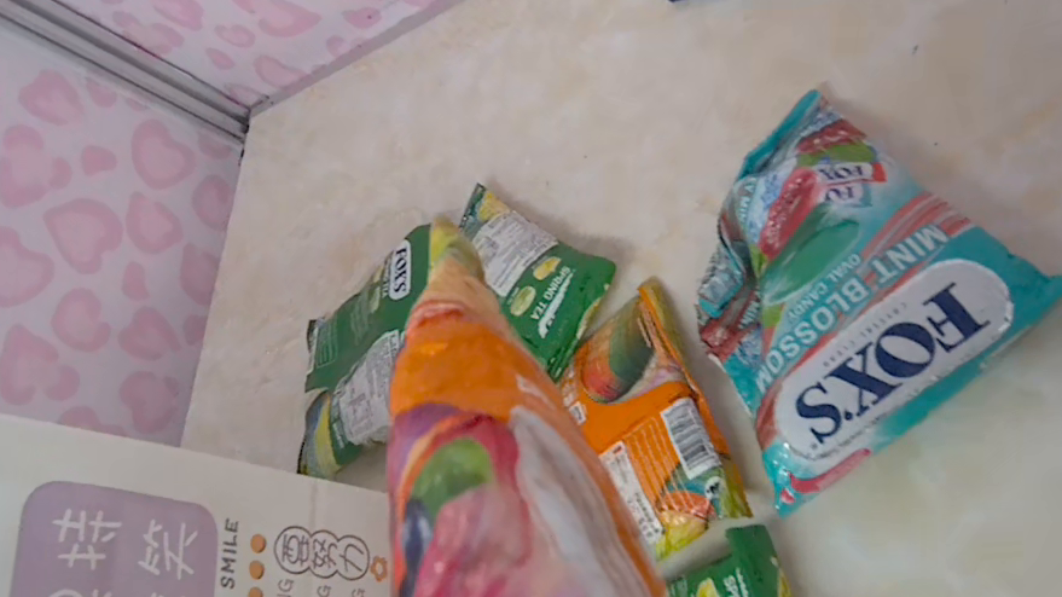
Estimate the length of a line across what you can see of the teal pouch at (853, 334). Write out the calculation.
Physical size ≈ 12.5 cm
Edges: (719, 212), (935, 409)
Size in the image = √((935 - 719)² + (409 - 212)²) = 292 px
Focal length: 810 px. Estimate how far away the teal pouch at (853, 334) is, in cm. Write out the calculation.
Distance = focal length × physical size / size in the image = 810 × 12.5 / 292 = 34.7 cm
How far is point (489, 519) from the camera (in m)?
0.083
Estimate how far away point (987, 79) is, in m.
0.357
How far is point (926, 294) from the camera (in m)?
0.315
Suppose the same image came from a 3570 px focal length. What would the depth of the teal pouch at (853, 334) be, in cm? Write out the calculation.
Distance = focal length × physical size / size in the image = 3570 × 12.5 / 292 = 152.8 cm
